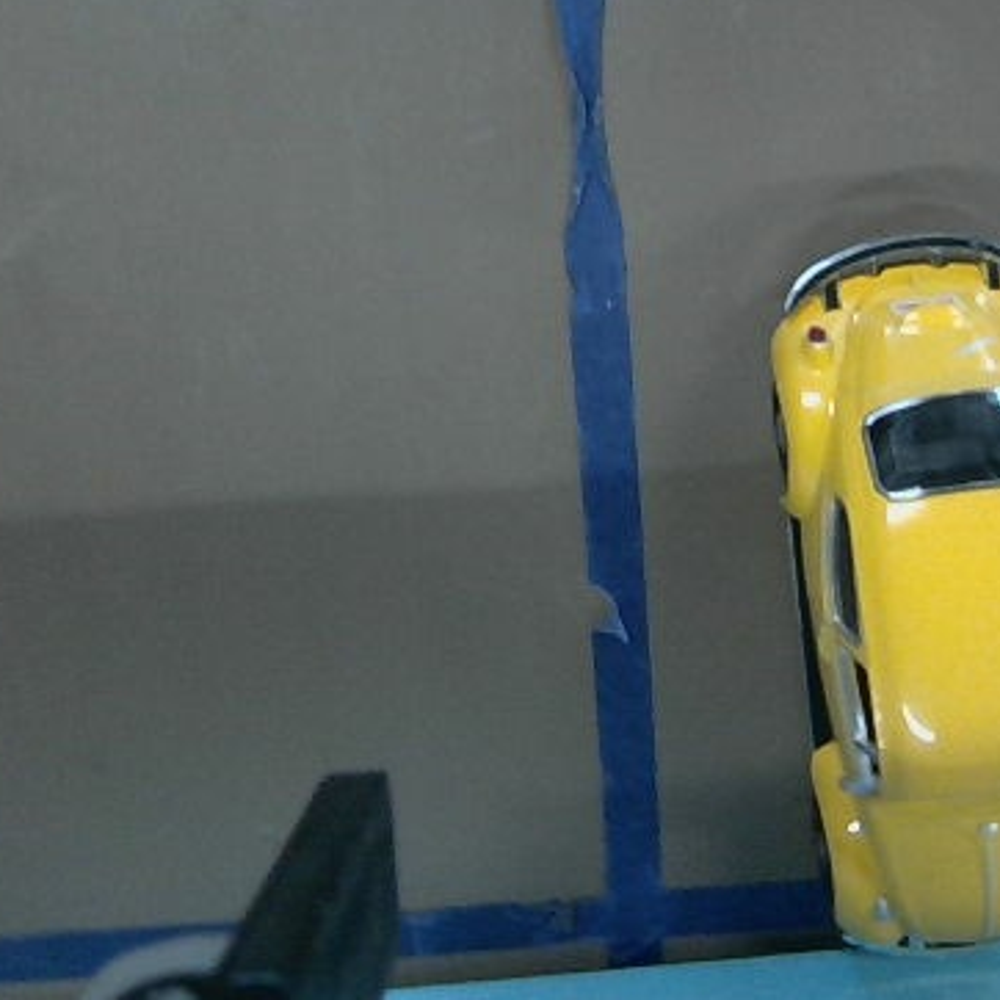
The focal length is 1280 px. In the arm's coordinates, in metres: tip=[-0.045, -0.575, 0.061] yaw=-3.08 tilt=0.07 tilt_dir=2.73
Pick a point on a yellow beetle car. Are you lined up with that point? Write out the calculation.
Yellow beetle car: pixel (932, 421)
Where the gripper would land: (715, 613)
Gap right in the image ≈ 0.030 m
Gap up in the image ≈ 0.040 m
Image right, in the arm's axes = (cos(yaw), sin(yaw)) = (cos(-3.08), sin(-3.08)) = (-0.998, -0.062)
Image up, in the arm's axes = (-sin(yaw), cos(yaw)) = (0.062, -0.998)
Move = gap right × image right + gap up × image up = 0.030 × (-0.998, -0.062) + 0.040 × (0.062, -0.998) = (-0.027, -0.042) m
Goal = tip + move = (-0.045, -0.575) + (-0.027, -0.042) = (-0.072, -0.617) m
Length of the move = √((-0.027)² + (-0.042)²) = 0.050 m
Lined up (within 0.02 m)? 0.050 ≥ 0.02, so no
